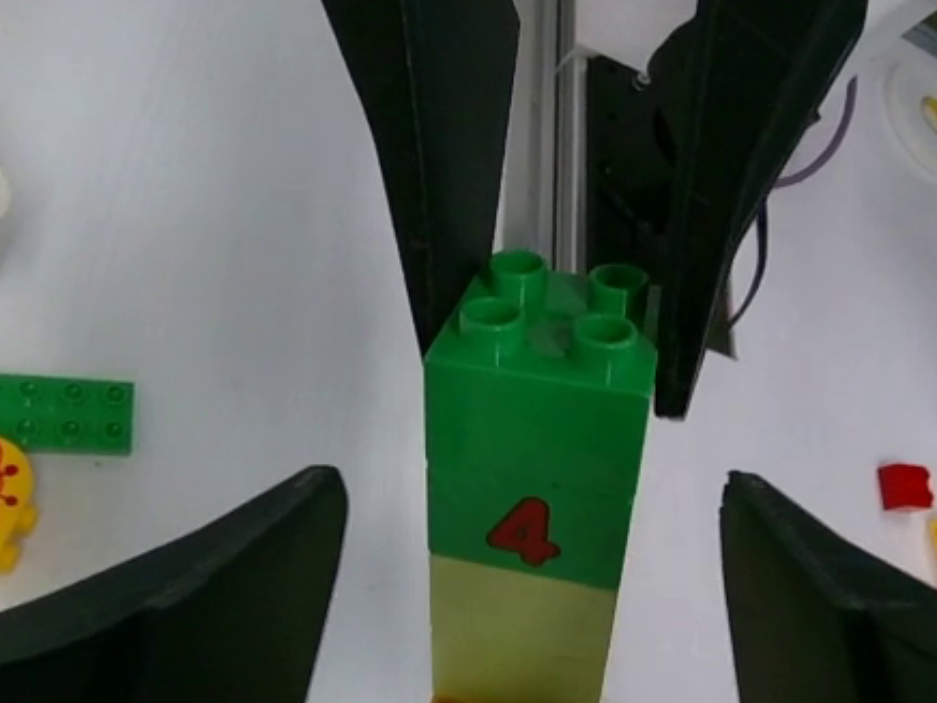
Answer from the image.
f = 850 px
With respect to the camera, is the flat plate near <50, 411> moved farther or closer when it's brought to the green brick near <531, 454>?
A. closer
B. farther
A
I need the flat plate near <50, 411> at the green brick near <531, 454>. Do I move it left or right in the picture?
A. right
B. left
A
